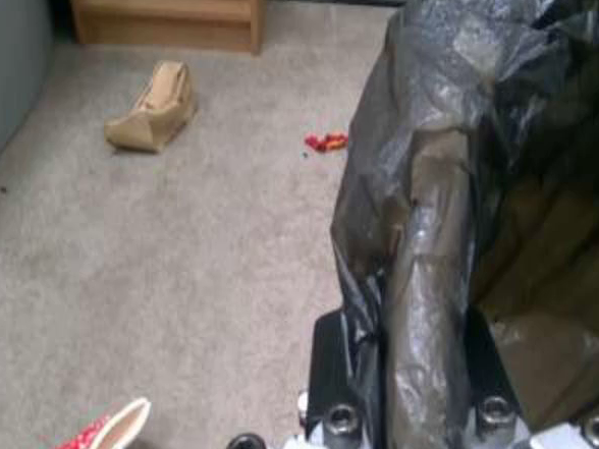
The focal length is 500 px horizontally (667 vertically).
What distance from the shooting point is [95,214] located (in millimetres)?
759

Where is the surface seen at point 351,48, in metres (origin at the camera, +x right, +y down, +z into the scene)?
(0.130, -0.312, 1.236)

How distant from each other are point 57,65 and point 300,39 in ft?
1.718

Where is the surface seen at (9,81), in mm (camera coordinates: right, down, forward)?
(-470, -172, 899)

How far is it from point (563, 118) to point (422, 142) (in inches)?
1.94

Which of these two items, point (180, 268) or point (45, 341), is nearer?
point (45, 341)

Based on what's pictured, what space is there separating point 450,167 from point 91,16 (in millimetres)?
1202

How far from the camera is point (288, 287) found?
66.2cm

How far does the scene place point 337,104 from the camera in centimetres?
103.4

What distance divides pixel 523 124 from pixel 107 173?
2.561 feet

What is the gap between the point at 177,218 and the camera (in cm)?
75.8

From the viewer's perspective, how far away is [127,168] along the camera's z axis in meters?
0.846

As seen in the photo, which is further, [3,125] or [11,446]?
[3,125]

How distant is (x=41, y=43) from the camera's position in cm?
101.2

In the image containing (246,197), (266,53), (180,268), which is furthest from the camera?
(266,53)

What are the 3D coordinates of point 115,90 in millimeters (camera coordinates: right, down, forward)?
(-348, -190, 1036)

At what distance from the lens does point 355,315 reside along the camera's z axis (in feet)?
0.443

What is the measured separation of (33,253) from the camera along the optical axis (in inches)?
27.42

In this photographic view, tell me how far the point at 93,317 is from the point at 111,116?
1.377ft

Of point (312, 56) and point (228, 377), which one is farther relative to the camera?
point (312, 56)

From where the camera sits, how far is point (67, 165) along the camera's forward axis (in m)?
0.845

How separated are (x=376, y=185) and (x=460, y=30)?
0.143 ft

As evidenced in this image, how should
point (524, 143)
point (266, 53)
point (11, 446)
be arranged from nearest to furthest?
point (524, 143), point (11, 446), point (266, 53)
